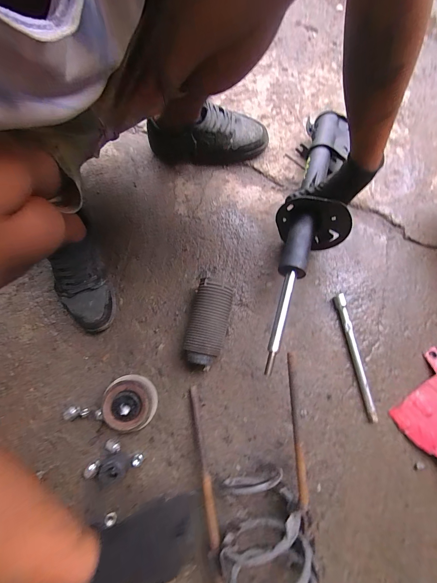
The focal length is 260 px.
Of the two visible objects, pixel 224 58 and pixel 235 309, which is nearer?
pixel 224 58

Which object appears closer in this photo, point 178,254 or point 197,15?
point 197,15

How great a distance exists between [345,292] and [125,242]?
1.627ft

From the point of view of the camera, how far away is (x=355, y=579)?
436 millimetres

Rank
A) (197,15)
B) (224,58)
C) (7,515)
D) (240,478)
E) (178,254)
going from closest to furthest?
(7,515)
(197,15)
(224,58)
(240,478)
(178,254)

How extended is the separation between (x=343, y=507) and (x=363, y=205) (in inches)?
24.54

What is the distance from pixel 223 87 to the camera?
0.405 metres

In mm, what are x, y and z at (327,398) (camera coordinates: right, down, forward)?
(218, 214, 503)

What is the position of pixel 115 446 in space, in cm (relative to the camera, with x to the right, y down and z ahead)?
(-19.2, 28.8, 47.1)

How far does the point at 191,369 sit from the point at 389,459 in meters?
0.415

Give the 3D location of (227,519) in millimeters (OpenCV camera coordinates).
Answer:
(16, 414, 454)

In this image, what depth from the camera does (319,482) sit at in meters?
0.469

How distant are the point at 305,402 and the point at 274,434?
85 millimetres

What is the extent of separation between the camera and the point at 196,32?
11.24 inches

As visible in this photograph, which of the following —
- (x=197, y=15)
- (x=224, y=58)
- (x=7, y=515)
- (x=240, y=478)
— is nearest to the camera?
(x=7, y=515)

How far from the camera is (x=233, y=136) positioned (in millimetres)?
566

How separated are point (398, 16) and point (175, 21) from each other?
0.733 ft

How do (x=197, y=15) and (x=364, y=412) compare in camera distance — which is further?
(x=364, y=412)

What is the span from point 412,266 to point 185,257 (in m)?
0.501

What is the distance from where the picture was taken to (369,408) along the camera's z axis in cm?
48.5

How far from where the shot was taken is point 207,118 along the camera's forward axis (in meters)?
0.534

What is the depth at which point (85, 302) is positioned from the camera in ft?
1.653

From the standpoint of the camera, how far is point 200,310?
48.6 cm
